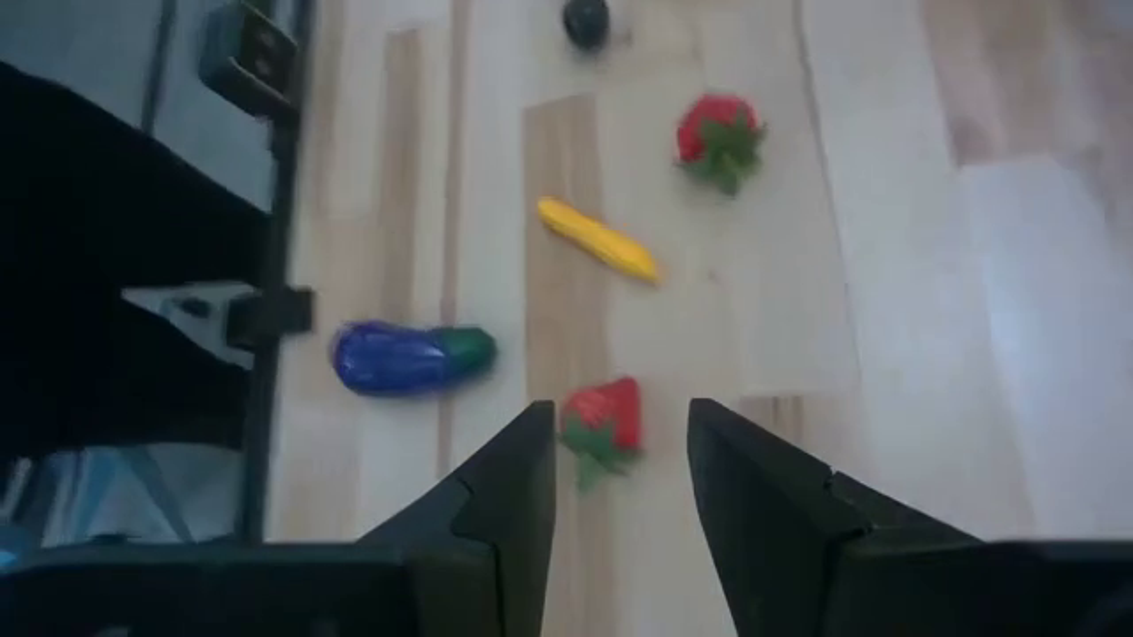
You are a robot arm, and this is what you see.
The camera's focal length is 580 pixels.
If fog creeps into the image from the top edge, which of the eggplant at (395, 361) or the strawberry at (721, 131) is swallowed first? -> The strawberry
To get the eggplant at (395, 361) more centred, should the arm rotate the camera a bit right? -> No
For a grab at the centre of this view, which way would the grab be too far relative to the eggplant at (395, 361), left or right? -> Right
If the picture were flipped upside down, would the strawberry at (721, 131) be below the eggplant at (395, 361)? -> Yes
